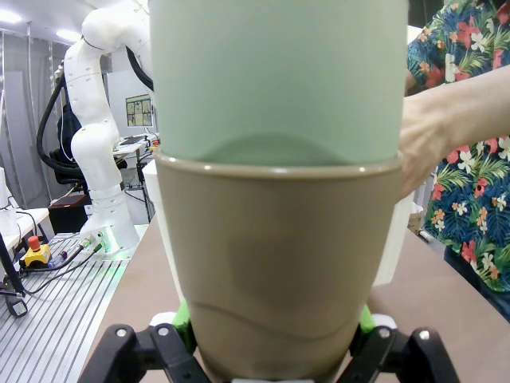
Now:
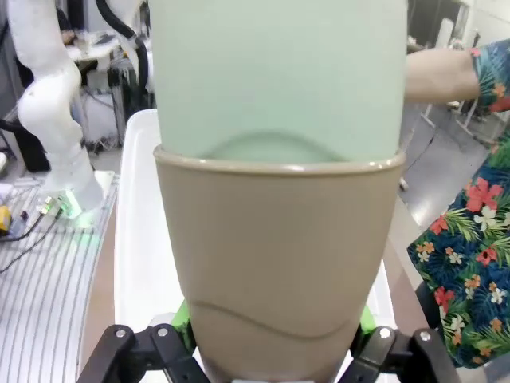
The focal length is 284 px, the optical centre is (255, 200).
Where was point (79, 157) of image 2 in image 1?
[119, 197]
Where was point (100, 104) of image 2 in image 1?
[131, 199]
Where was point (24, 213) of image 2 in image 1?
[63, 252]
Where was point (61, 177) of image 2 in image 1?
[102, 214]
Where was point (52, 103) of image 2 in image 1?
[97, 141]
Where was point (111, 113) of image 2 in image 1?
[143, 207]
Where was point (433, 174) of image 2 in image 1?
hidden
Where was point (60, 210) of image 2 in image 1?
[99, 245]
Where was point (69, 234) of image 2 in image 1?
[106, 266]
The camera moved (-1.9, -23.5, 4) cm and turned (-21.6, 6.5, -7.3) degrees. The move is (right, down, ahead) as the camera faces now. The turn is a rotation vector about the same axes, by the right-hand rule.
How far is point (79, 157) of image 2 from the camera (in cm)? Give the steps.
In image 1: (119, 197)
Lens distortion: too large to triangulate
Estimated depth ≈ 63.1 cm
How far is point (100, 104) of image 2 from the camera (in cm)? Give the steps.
In image 1: (131, 199)
Lens distortion: too large to triangulate
Estimated depth ≈ 201.5 cm
